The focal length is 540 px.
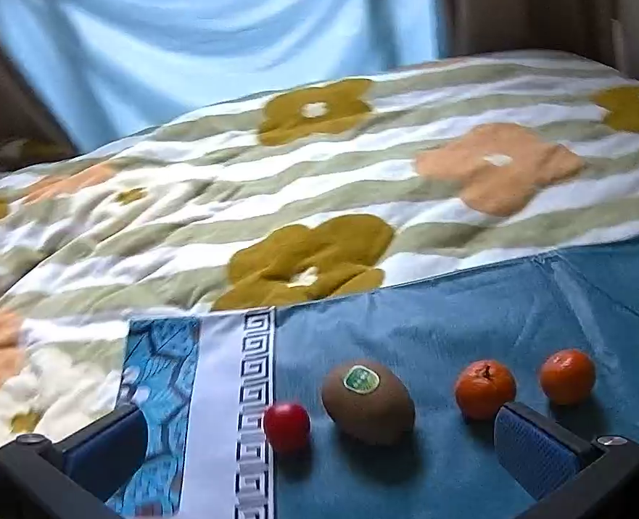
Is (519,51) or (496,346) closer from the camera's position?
(496,346)

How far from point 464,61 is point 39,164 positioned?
115.9cm

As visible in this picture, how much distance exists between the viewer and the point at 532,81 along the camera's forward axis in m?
1.131

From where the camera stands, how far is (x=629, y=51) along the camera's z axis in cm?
128.3

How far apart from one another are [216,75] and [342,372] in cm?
141.6

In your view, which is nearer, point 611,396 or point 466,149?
point 611,396

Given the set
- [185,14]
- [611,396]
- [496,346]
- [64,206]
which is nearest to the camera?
[611,396]

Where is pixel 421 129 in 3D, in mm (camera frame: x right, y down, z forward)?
(202, -261, 1048)

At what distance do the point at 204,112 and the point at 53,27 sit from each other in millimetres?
626

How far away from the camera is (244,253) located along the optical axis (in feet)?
2.836

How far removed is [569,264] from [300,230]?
50.6cm

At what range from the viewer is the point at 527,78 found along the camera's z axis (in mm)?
1141

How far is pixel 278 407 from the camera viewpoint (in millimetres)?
341

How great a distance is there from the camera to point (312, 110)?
1.203 m

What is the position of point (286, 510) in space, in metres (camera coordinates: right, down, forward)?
(-0.020, 0.152, 0.304)

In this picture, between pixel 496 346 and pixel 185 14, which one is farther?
pixel 185 14

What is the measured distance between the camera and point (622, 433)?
0.944 feet

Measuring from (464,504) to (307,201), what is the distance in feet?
2.262

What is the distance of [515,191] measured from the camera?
2.760 ft

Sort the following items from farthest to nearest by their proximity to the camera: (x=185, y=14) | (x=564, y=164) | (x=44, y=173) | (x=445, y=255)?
(x=185, y=14)
(x=44, y=173)
(x=564, y=164)
(x=445, y=255)

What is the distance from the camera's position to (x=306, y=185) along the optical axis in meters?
0.970

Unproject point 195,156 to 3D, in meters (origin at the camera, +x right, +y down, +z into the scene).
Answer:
(-0.275, -0.229, 1.170)

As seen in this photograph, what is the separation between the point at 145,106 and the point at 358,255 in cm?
110.0
